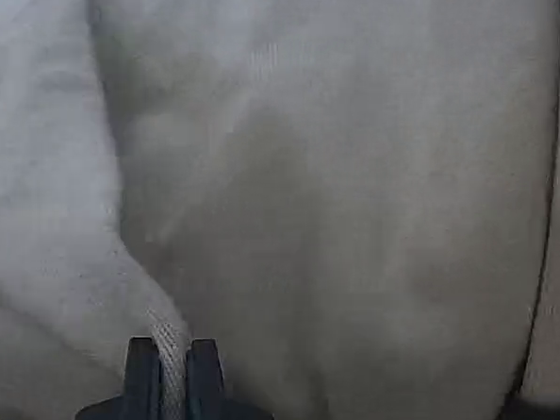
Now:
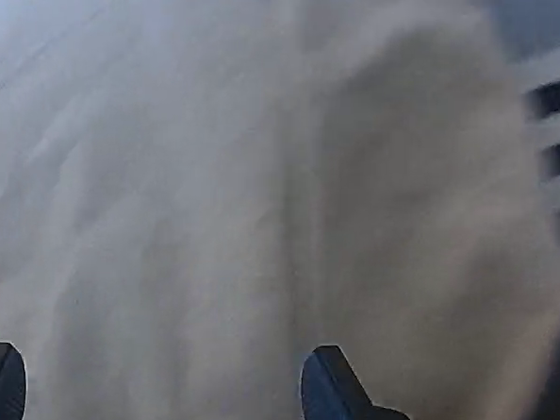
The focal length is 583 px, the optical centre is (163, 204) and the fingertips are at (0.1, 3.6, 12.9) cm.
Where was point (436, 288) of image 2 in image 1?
out of view
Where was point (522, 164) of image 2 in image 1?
out of view
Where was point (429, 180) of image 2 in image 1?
out of view
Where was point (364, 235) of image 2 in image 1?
out of view
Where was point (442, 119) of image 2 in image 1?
out of view
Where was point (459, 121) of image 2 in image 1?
out of view
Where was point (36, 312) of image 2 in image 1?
[198, 142]
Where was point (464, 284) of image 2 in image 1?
out of view
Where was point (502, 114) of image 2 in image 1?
out of view
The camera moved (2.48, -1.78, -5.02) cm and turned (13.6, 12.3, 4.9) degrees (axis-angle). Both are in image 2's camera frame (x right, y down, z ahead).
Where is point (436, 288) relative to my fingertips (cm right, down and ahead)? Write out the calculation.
In image 1: out of view, so can't triangulate
Depth ≈ 17.0 cm
Right of the camera ≈ 8.7 cm
Down from the camera ≈ 2.7 cm
From the fingertips = (right, down, depth) - fingertips = (8.7, 2.7, 17.0) - (0.1, 3.6, 12.9) = (8.6, -0.9, 4.1) cm
Would closing now pinch that exact spot? no
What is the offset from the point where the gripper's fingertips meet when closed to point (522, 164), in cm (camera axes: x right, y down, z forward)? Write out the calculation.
In image 1: out of view, so can't triangulate
Depth ≈ 17.0 cm
Right of the camera ≈ 12.2 cm
Down from the camera ≈ -1.3 cm
From the fingertips = (right, down, depth) - fingertips = (12.2, -1.3, 17.0) - (0.1, 3.6, 12.9) = (12.1, -4.9, 4.1) cm
Would closing now pinch that exact spot? no
